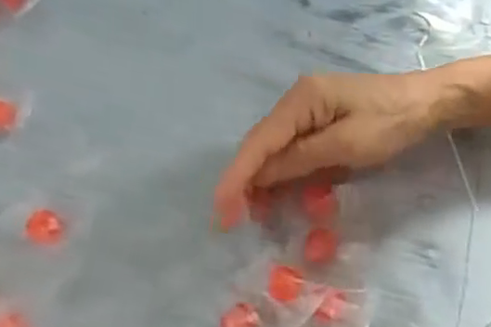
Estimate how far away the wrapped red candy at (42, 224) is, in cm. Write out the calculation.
Edge pixels: (24, 227), (65, 227)
True size ≈ 2.5 cm
Size in pixels = 65 - 24 = 41 px
Focal length ≈ 580 px
Depth = focal length × true size / size in pixels = 580 × 2.5 / 41 = 35.4 cm
